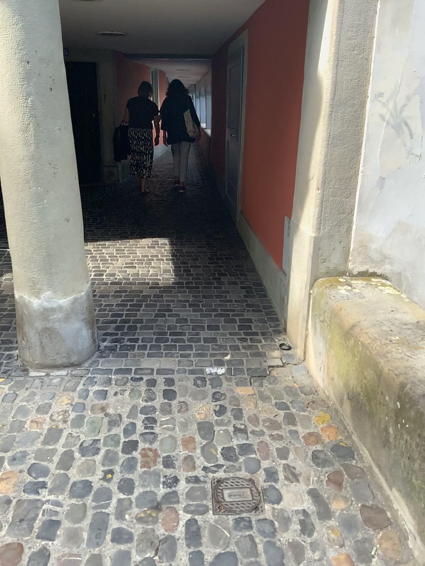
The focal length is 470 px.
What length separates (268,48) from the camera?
12.5 feet

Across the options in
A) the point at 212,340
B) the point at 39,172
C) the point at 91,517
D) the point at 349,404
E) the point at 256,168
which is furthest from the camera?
the point at 256,168

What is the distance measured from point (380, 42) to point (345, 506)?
6.82ft

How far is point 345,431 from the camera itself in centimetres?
219

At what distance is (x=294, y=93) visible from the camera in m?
3.00

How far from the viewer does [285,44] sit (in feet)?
10.4

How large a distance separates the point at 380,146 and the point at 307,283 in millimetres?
815

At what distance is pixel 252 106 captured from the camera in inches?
177

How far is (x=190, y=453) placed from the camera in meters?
2.10

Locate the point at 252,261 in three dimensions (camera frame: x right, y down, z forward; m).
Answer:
(0.38, -0.15, 4.43)

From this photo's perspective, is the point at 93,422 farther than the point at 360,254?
No

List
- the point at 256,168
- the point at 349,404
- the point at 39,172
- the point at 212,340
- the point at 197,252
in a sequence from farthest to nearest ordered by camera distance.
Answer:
1. the point at 197,252
2. the point at 256,168
3. the point at 212,340
4. the point at 39,172
5. the point at 349,404

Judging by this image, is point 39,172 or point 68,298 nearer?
point 39,172

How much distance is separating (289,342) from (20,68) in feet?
7.03

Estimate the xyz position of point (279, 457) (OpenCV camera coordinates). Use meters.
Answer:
(0.30, 0.81, 2.09)

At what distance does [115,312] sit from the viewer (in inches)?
133

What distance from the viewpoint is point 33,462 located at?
202 cm

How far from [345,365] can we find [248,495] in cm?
73

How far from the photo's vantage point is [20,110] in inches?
88.6

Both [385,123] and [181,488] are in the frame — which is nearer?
[181,488]

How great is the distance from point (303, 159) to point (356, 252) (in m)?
0.66

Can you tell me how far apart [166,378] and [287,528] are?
111 cm

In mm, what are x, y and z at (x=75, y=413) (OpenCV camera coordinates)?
(-675, 677, 2326)
